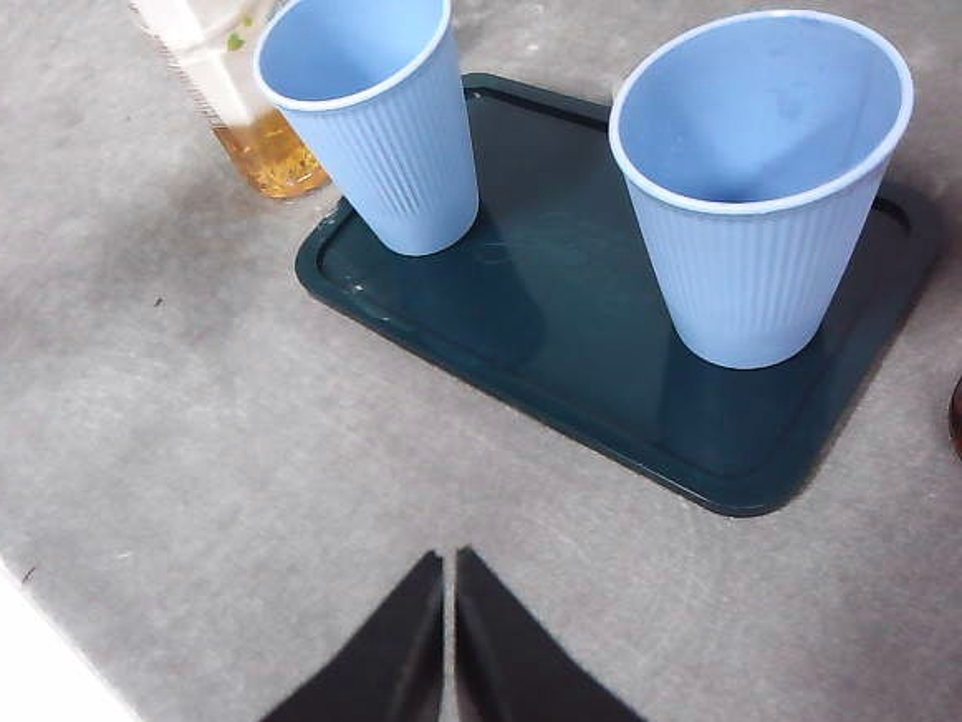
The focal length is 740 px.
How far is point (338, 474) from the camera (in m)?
0.333
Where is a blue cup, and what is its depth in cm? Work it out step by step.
Pixel: (360, 73)
Endpoints: (300, 137), (465, 110)
Span in the image = √((465 − 300)² + (137 − 110)²) = 167 px
True span ≈ 7.1 cm
Distance from the camera = focal length × true span ÷ span in the image = 740 × 7.1 ÷ 167 = 31.5 cm
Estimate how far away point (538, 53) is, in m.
0.431
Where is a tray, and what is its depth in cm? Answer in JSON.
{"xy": [540, 307], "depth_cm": 34.2}
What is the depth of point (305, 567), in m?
0.316
